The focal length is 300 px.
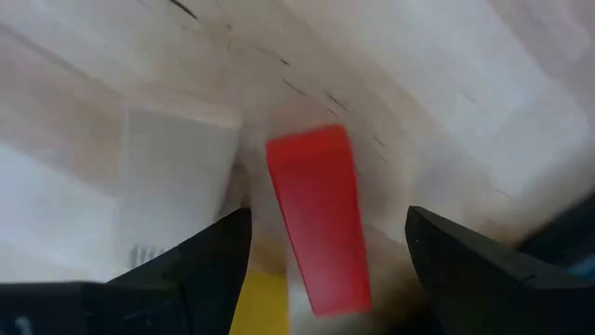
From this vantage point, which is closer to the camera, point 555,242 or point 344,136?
point 344,136

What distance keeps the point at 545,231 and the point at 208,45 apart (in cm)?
14.6

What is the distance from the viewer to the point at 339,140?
0.289 feet

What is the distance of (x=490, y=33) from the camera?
8.5 cm

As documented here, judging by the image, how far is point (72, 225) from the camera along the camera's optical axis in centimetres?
10.8

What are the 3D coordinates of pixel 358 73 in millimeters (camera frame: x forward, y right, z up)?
(89, 17, 29)

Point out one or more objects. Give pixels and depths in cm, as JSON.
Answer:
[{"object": "red block", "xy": [318, 219], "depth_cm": 9.7}]

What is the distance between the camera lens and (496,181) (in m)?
0.11

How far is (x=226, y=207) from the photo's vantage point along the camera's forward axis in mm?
110

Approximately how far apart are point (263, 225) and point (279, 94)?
5.1 cm

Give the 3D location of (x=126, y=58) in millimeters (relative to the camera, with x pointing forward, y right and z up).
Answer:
(81, -47, 31)

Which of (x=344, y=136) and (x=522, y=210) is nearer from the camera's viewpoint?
(x=344, y=136)

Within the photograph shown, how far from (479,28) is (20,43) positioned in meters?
0.12

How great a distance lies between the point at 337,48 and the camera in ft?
0.28

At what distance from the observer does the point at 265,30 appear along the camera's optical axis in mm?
81

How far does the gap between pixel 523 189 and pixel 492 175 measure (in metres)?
0.02

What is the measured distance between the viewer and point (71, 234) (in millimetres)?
110

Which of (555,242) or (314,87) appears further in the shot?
(555,242)
